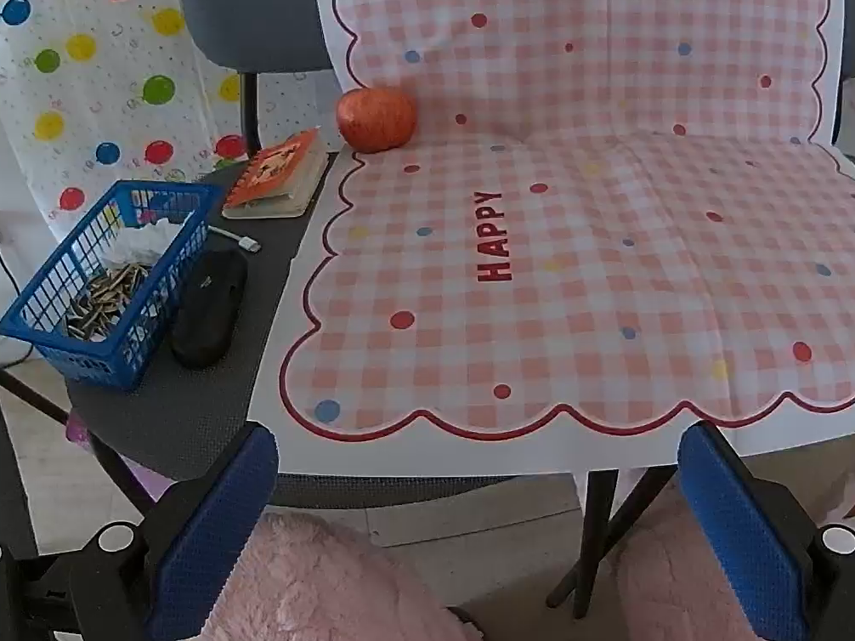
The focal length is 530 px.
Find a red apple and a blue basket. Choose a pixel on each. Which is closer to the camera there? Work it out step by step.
Red apple: pixel (377, 118), depth ≈ 48.5 cm
Blue basket: pixel (118, 360), depth ≈ 25.5 cm
Comparison: 25.5 < 48.5
Closer: blue basket
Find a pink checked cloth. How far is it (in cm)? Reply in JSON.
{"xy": [619, 225], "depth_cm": 39.2}
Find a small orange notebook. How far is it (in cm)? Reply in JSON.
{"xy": [283, 175], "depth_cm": 42.7}
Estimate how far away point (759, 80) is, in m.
0.51
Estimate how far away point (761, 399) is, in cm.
28.8
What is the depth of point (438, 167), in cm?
47.6
